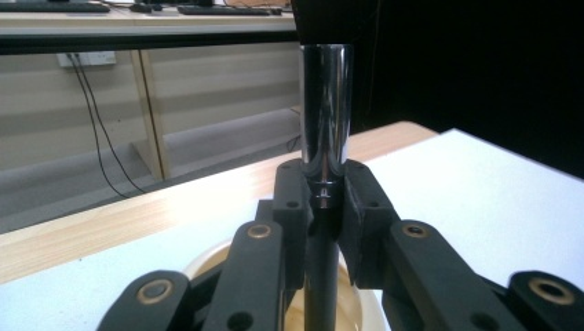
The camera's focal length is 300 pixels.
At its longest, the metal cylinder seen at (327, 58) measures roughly 4.6 centimetres.
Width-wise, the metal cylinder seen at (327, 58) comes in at 1.3 centimetres.
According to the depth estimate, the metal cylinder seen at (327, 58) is 7.9 centimetres from the camera.
